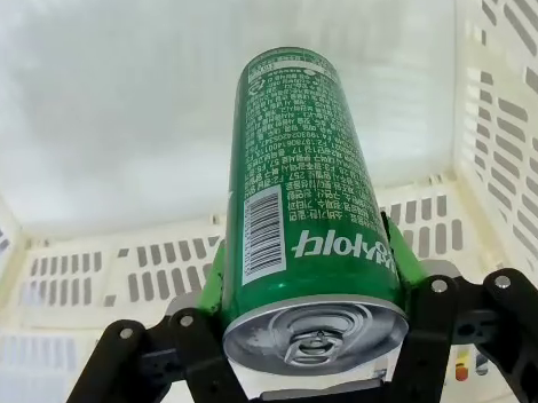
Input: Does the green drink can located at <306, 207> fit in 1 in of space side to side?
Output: no
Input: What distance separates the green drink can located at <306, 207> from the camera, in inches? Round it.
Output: Close to 5 in.
